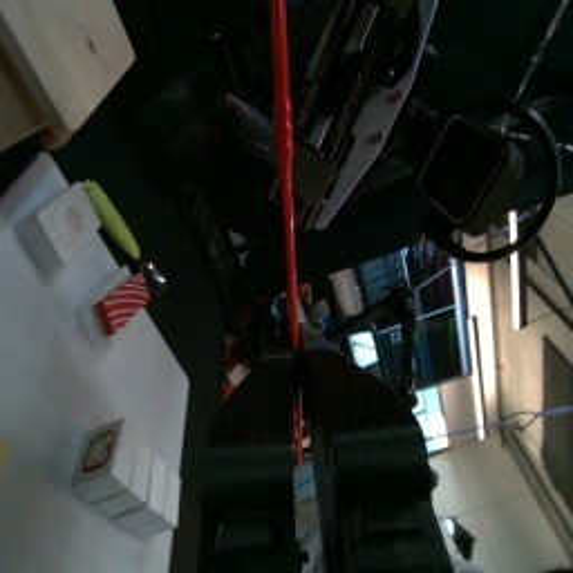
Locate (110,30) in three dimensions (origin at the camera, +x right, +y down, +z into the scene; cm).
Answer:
(-13.9, -15.3, 27.4)

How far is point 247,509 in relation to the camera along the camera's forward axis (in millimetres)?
70

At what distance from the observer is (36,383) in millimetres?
257

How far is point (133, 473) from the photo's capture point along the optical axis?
0.907 feet

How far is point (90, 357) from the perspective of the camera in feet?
1.033

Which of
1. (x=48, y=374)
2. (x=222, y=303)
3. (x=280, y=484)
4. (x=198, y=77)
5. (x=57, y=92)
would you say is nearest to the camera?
(x=280, y=484)

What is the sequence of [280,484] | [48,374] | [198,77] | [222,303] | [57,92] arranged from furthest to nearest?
[222,303] > [198,77] > [48,374] > [57,92] > [280,484]

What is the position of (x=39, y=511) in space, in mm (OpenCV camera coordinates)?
(-169, 114, 237)

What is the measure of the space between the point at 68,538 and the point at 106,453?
0.049 metres

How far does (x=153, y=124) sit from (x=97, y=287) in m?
0.248

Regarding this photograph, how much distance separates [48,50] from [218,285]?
0.490m

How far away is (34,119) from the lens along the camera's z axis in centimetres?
19.7

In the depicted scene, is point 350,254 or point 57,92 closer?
point 57,92

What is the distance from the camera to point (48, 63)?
0.193 meters

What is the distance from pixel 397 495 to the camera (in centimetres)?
7.1

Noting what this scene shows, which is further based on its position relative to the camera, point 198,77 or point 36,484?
point 198,77

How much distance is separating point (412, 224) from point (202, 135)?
57.1 centimetres

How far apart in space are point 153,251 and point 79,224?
0.546 ft

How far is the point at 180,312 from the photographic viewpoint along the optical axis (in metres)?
0.513

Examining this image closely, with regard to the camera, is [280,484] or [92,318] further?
[92,318]

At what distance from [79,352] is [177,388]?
165 millimetres

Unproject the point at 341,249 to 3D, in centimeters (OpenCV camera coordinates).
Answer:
(14.1, -7.6, 91.3)

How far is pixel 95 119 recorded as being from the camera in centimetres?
41.1
